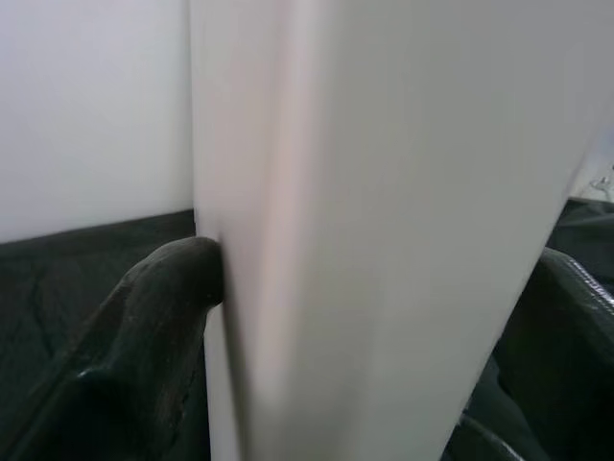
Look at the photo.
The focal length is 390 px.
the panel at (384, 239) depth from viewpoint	5.8 cm
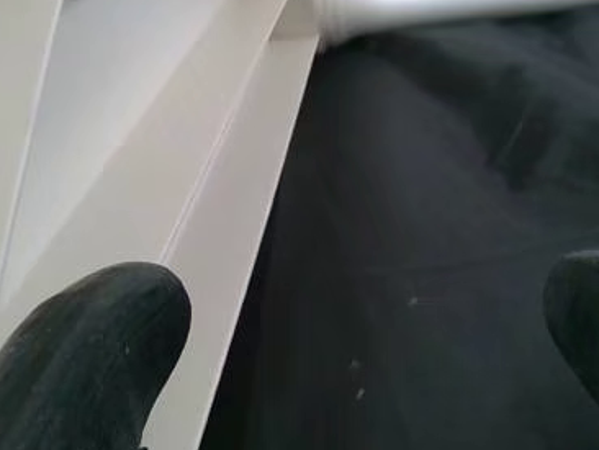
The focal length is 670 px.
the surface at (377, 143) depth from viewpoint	33.8 cm
